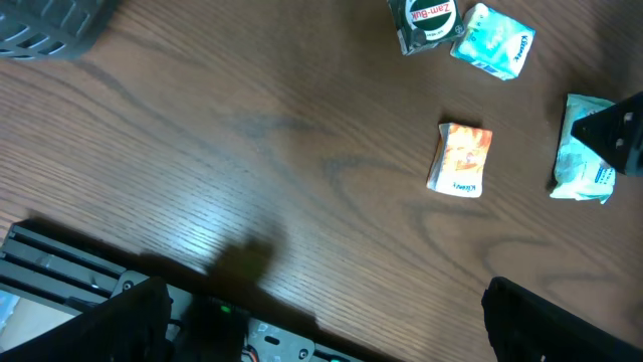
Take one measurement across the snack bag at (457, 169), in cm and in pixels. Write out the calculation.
Real size ≈ 7.1 cm
Edges: (453, 194), (466, 127)
Size in the image = √((466 − 453)² + (194 − 127)²) = 68 px
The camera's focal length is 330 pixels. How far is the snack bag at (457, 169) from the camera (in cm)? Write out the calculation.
Depth = focal length × real size / size in the image = 330 × 7.1 / 68 = 34.5 cm
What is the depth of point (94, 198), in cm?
31.3
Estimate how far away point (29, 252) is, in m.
0.281
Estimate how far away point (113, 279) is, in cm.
29.5
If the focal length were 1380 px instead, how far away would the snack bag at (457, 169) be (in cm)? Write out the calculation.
Depth = focal length × real size / size in the image = 1380 × 7.1 / 68 = 144.1 cm
